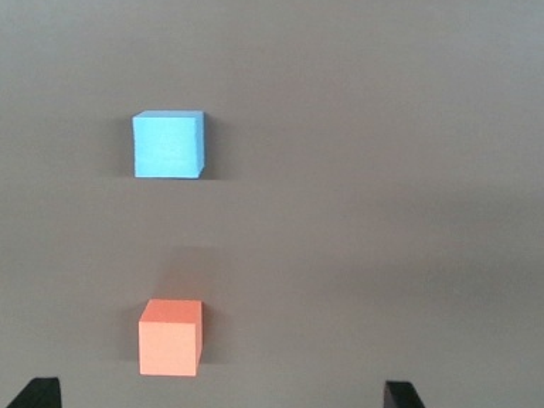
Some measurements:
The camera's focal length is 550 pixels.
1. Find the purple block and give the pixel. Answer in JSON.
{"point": null}
2. Along the viewing direction, how far away is the spot at pixel 61,220 in centimeters? Answer in JSON.
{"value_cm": 60.2}
3. Point to the blue block, then give the depth in centimeters. Answer in JSON.
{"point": [167, 143], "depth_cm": 52.2}
4. please estimate depth for the spot at pixel 388,347
I need it in centimeters. Answer in JSON.
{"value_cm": 65.0}
5. Point to the orange block. Answer in JSON.
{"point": [170, 337]}
